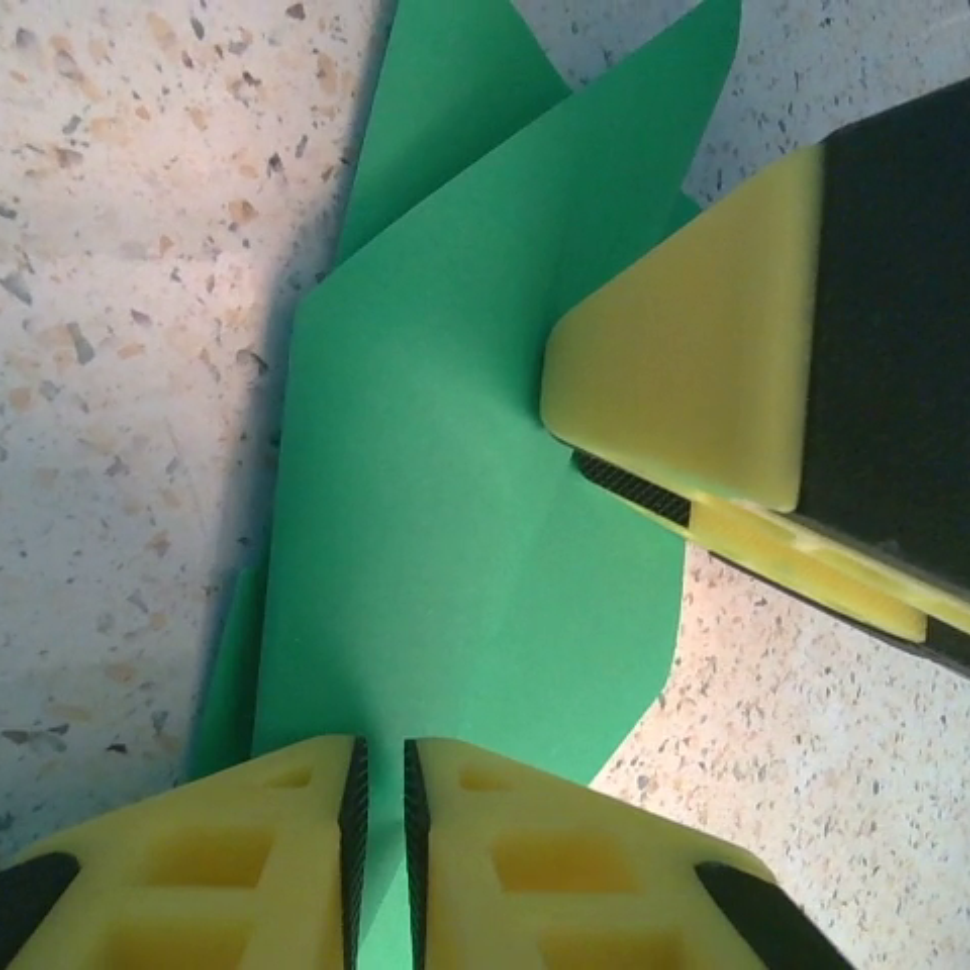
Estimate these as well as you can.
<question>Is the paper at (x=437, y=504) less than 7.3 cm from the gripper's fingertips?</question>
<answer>yep</answer>
